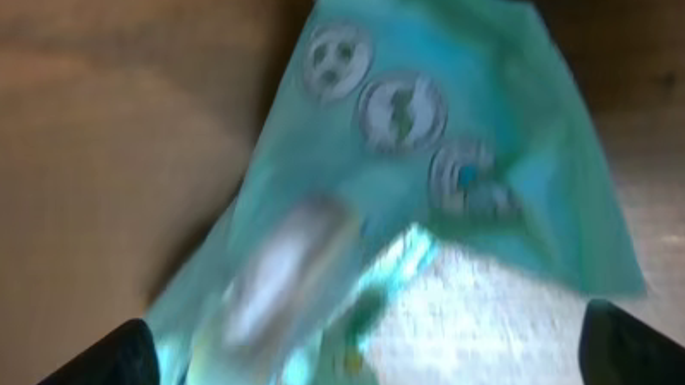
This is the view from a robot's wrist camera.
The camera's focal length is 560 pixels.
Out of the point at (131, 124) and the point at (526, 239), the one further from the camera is the point at (131, 124).
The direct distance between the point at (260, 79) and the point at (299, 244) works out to 5 cm.
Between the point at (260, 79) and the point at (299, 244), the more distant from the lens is the point at (260, 79).
